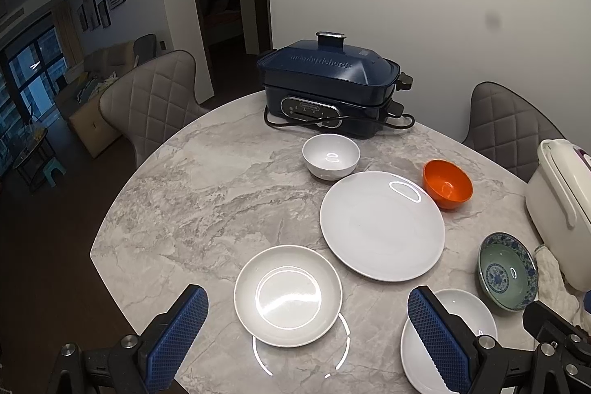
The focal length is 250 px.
> the white bowl at [331, 157] how wide
Reply in plain English.
The breadth of the white bowl at [331, 157] is about 11.0 cm.
> Is the dark blue patterned bowl at [506, 266] nearer the camera than the orange bowl at [449, 187], or is it the reverse? Reply in plain English.
Measured from the camera, the closer of the dark blue patterned bowl at [506, 266] and the orange bowl at [449, 187] is the dark blue patterned bowl.
> Now find how far the orange bowl at [449, 187] is from the white bowl at [331, 157]. Reply in plain English.
As the crow flies, the white bowl at [331, 157] to the orange bowl at [449, 187] is 25.9 cm.
> closer one? the white bowl at [331, 157] / the large white plate at [384, 227]
Reply in plain English.
Weighing the white bowl at [331, 157] against the large white plate at [384, 227] for camera distance, the nearer is the large white plate.
